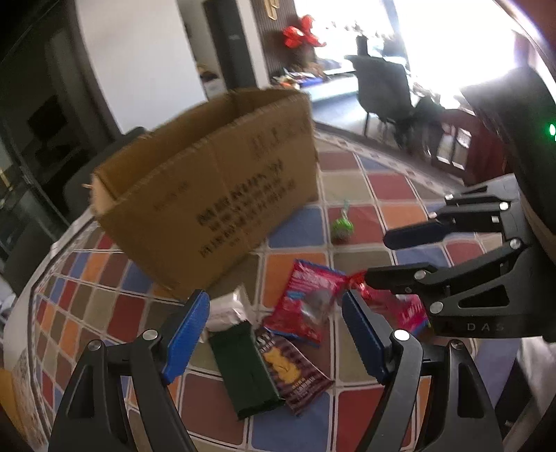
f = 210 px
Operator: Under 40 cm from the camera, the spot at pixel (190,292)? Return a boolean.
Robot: True
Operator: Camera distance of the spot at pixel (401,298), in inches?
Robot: It's 6.4 in away.
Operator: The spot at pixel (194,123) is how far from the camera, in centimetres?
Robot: Roughly 25.0 cm.
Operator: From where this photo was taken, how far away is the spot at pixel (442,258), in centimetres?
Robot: I'd say 19.8 cm.
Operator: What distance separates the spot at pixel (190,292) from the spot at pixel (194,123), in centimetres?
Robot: I'd say 21.9 cm.
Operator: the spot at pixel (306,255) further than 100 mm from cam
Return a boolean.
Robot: True
